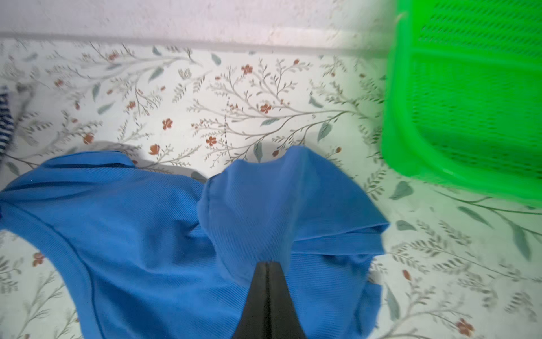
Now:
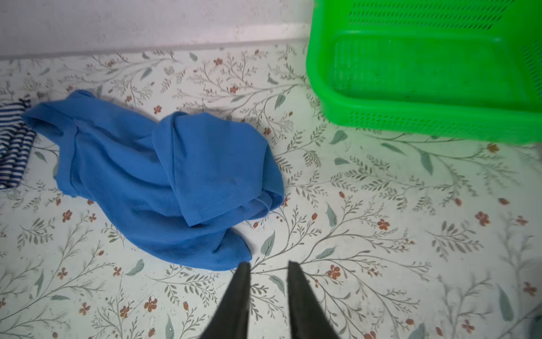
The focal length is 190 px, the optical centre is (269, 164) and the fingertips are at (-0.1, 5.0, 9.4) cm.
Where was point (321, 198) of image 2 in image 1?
[379, 277]
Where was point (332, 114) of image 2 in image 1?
[400, 164]
